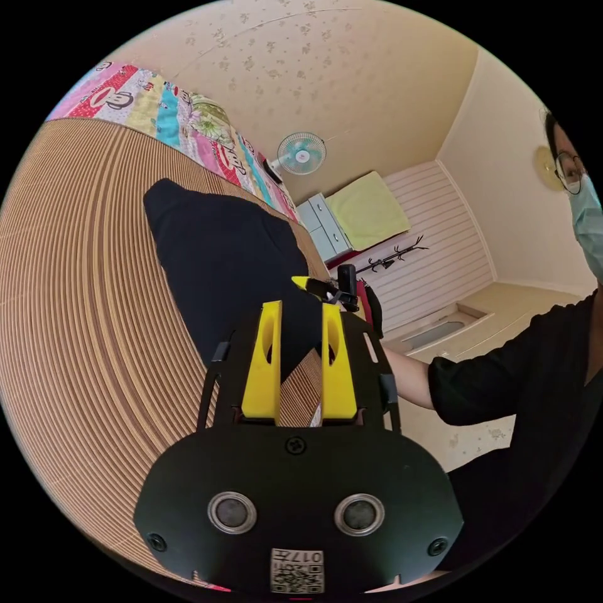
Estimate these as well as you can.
In camera coordinates, the spot at (402,303) has a depth of 2.91 m.
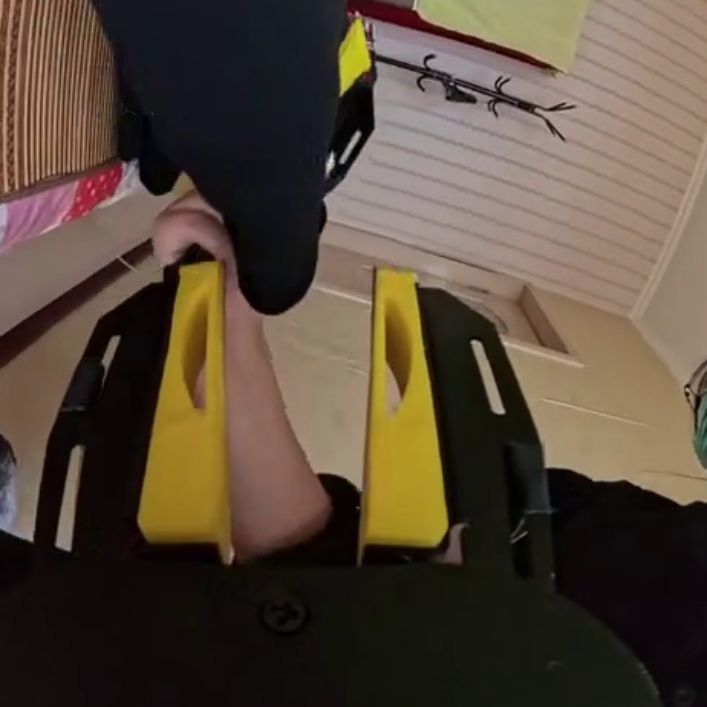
In camera coordinates, the spot at (342,267) has a depth of 3.12 m.
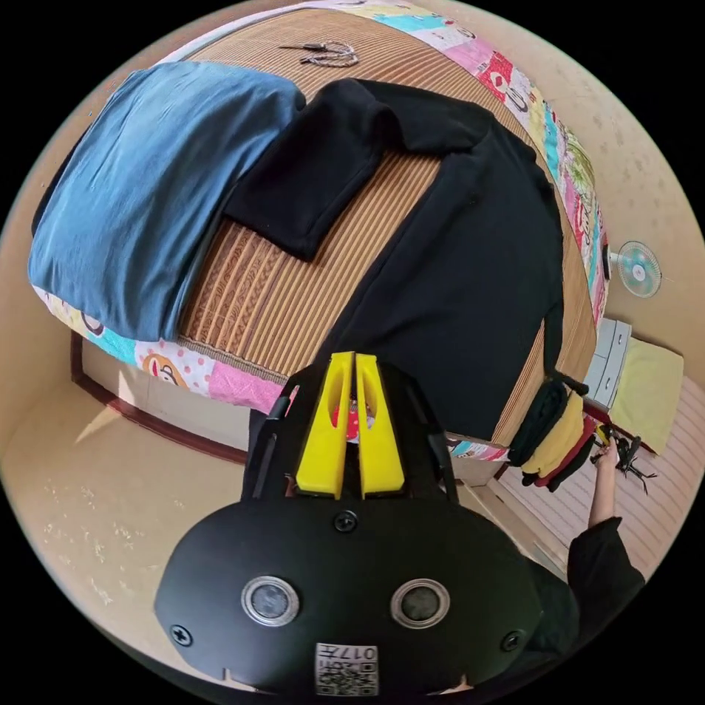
In camera coordinates, the spot at (390,257) has a depth of 0.28 m.
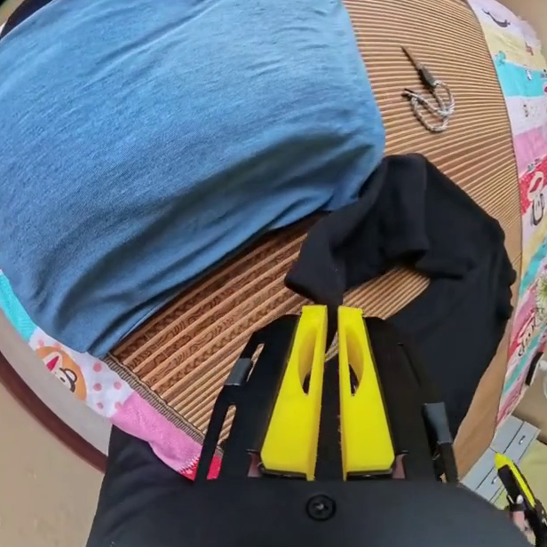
In camera coordinates, the spot at (494,123) has a depth of 0.40 m.
